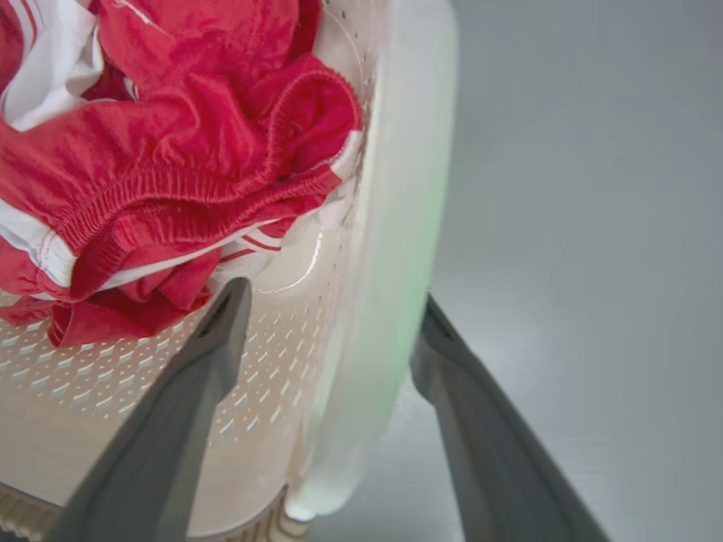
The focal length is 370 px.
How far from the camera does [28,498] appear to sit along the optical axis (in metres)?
0.12

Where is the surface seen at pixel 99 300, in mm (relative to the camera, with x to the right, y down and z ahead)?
(-151, 17, 197)

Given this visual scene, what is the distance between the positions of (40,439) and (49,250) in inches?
3.28

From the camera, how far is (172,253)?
182mm

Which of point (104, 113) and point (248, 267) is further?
point (248, 267)

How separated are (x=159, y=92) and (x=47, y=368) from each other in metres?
0.16

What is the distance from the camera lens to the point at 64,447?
0.14 m

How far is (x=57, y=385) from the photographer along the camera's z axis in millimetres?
172

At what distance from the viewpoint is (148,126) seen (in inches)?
6.48

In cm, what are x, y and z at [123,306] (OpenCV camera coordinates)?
(-14.3, 2.1, 20.8)

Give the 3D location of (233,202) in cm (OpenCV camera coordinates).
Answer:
(-6.3, -3.4, 17.7)

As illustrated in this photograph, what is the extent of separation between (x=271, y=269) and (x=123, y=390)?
106 millimetres

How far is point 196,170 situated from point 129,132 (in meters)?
0.04

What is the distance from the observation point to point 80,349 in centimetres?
19.4

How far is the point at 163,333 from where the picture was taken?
0.22 metres

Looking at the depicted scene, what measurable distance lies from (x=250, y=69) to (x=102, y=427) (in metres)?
0.18

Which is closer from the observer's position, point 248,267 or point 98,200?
point 98,200

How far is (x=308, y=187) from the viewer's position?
17.9cm

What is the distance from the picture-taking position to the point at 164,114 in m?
0.17

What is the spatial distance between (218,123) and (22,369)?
166 millimetres
